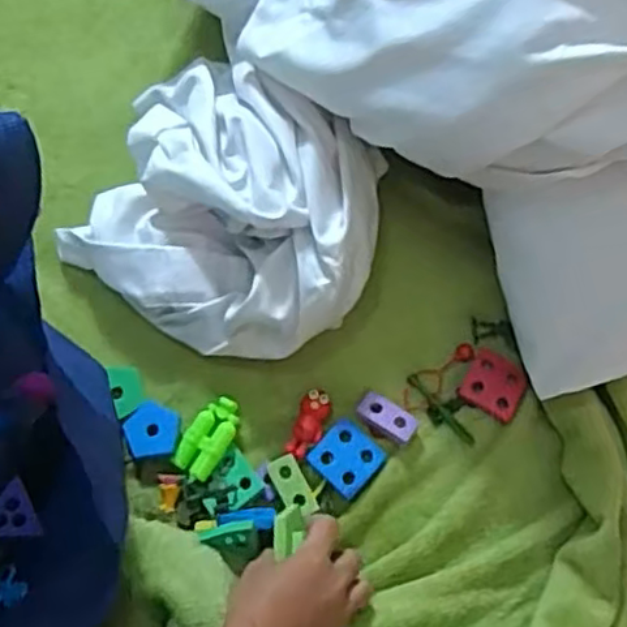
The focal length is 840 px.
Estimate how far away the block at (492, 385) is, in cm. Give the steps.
Edge pixels: (466, 370), (522, 399)
True span: about 5.6 cm
Span in the image = sqrt((522 - 466)^2 + (399 - 370)^2) = 63 px
Distance from the camera = focal length * true span / span in the image = 840 * 5.6 / 63 = 74.7 cm
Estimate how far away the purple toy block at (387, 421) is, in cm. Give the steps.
Edge pixels: (359, 401), (414, 435)
True span: about 5.6 cm
Span in the image = sqrt((414 - 359)^2 + (435 - 401)^2) = 65 px
Distance from the camera = focal length * true span / span in the image = 840 * 5.6 / 65 = 72.4 cm
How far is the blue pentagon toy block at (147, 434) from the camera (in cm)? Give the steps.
Edge pixels: (149, 400), (149, 459)
True span: about 5.1 cm
Span in the image = 459 - 400 = 59 px
Distance from the camera = focal length * true span / span in the image = 840 * 5.1 / 59 = 72.6 cm
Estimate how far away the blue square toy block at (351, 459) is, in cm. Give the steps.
Edge pixels: (321, 437), (371, 480)
True span: about 5.6 cm
Span in the image = sqrt((371 - 321)^2 + (480 - 437)^2) = 66 px
Distance from the camera = focal length * true span / span in the image = 840 * 5.6 / 66 = 71.3 cm
